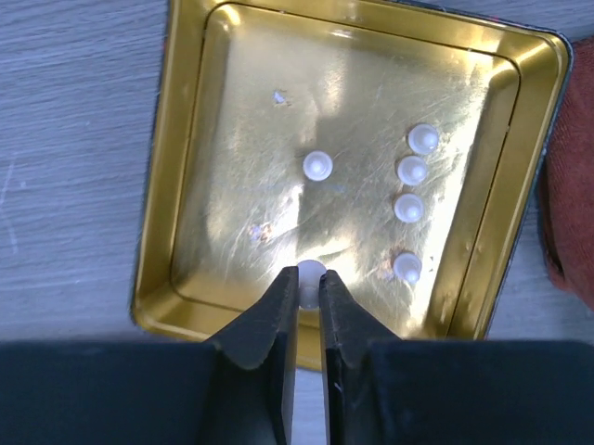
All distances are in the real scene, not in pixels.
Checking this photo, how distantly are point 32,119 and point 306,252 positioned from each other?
0.588 ft

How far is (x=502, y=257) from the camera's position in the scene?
0.177 meters

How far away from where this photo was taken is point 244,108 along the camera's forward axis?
223 millimetres

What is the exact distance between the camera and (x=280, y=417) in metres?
0.071

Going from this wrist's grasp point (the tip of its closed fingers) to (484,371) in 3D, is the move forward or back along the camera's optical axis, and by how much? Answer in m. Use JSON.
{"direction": "back", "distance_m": 0.118}

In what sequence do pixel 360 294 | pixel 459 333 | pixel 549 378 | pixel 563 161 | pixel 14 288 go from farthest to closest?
pixel 14 288 > pixel 360 294 > pixel 459 333 > pixel 563 161 > pixel 549 378

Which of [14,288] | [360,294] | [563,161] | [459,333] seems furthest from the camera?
[14,288]

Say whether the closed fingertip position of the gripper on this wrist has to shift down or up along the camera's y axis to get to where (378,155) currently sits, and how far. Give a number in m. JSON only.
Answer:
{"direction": "up", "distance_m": 0.057}

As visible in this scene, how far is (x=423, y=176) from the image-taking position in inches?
8.40

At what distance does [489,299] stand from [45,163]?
0.257 meters

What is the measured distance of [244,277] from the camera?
24.0cm

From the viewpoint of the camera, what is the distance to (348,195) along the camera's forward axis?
0.224 m

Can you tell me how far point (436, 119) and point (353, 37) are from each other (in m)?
0.061

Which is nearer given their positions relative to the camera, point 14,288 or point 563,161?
point 563,161

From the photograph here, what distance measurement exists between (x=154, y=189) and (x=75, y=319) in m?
0.128

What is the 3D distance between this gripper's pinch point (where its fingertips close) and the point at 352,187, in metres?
0.088

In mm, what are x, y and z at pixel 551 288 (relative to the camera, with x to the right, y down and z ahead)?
(148, 38, 224)

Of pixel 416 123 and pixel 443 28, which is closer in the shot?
pixel 443 28

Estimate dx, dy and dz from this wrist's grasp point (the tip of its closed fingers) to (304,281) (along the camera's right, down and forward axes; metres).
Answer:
(-0.001, 0.001, -0.008)

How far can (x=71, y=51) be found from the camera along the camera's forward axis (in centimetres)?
23.1

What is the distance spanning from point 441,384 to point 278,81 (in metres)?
0.208

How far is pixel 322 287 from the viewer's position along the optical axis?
118 millimetres

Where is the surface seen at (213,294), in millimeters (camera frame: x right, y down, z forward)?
(-50, 43, 244)

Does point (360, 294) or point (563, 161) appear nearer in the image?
point (563, 161)

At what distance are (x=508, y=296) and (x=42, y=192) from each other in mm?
285

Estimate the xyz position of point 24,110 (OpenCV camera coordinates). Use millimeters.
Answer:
(-159, -65, 241)

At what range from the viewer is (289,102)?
0.720 feet
